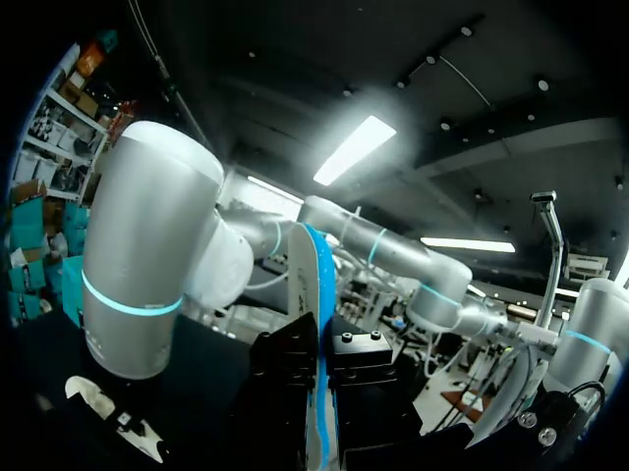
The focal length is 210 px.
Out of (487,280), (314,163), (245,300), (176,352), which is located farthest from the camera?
(487,280)

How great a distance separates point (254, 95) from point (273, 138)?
107.0 cm

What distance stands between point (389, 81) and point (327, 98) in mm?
838

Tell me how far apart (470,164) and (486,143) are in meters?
0.419

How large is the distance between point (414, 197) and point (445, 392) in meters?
3.279

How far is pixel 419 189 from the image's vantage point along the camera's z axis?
3008 mm

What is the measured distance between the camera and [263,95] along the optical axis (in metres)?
2.327

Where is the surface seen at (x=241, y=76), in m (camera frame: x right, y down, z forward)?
(-1.080, -2.254, 2.008)

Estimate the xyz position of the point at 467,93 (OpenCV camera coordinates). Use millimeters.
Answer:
(1364, -1373, 1186)

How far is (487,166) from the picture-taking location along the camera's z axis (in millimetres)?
1850

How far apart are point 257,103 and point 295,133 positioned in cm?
82.7

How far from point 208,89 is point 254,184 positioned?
8.717 feet

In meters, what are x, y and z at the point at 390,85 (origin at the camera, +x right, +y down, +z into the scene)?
(0.713, -1.582, 1.590)

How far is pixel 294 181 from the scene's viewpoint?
4.524 meters

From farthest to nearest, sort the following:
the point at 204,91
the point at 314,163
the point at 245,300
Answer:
the point at 314,163
the point at 204,91
the point at 245,300

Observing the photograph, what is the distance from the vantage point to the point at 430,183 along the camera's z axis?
2.679 meters

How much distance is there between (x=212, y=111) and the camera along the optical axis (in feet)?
9.475

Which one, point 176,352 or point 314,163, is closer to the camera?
point 176,352

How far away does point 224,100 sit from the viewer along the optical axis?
2.617m

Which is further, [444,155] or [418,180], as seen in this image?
[418,180]

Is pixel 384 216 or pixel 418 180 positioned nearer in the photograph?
pixel 418 180

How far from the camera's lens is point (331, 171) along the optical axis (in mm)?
2436

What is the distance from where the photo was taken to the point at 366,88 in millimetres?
1758
